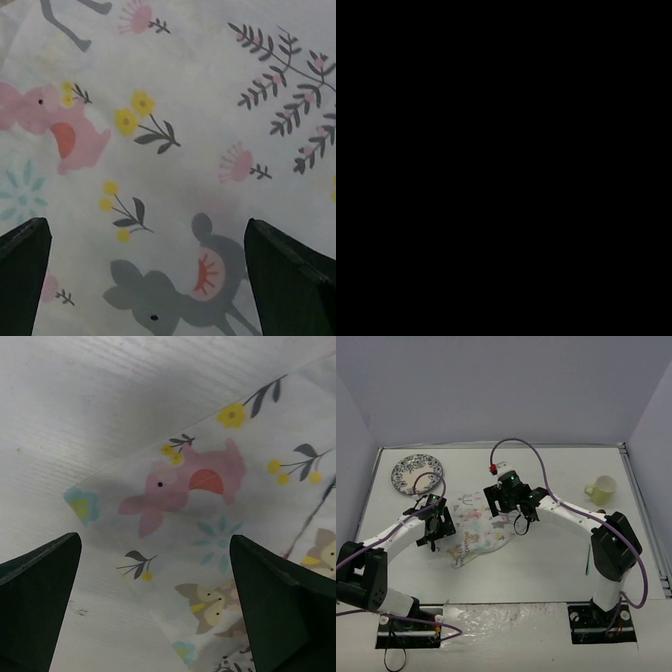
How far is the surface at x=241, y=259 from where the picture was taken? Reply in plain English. From the viewpoint of this photo, the surface at x=241, y=259 is 23.8 cm away.
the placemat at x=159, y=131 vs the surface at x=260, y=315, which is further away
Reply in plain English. Depth comparison of the placemat at x=159, y=131 and the surface at x=260, y=315: the farther is the placemat at x=159, y=131.
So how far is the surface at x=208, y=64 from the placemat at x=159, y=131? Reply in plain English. A straight line from the surface at x=208, y=64 to the placemat at x=159, y=131 would be 5.0 cm long.
